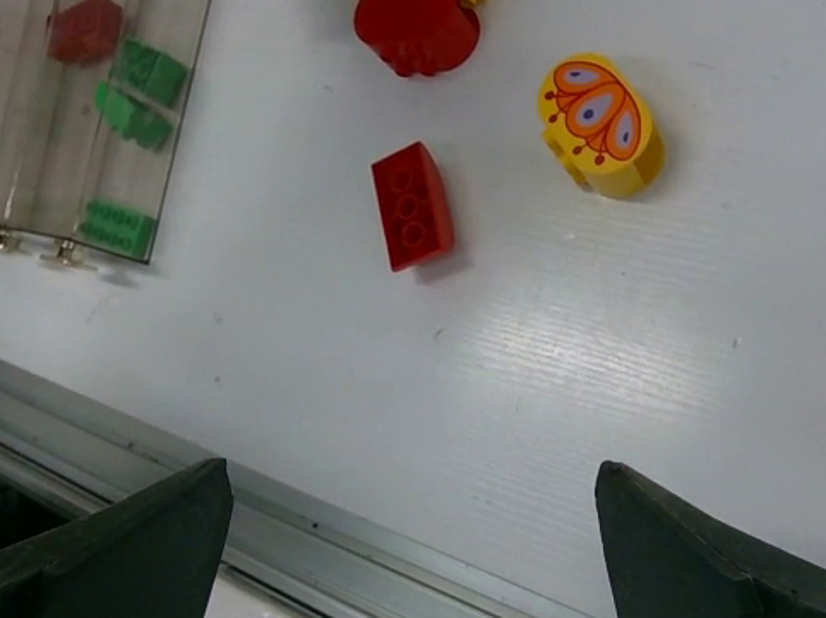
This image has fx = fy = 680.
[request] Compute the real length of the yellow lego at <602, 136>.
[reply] 2.7 inches
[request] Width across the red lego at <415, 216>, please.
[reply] 1.4 inches
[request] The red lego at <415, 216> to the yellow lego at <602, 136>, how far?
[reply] 4.0 inches
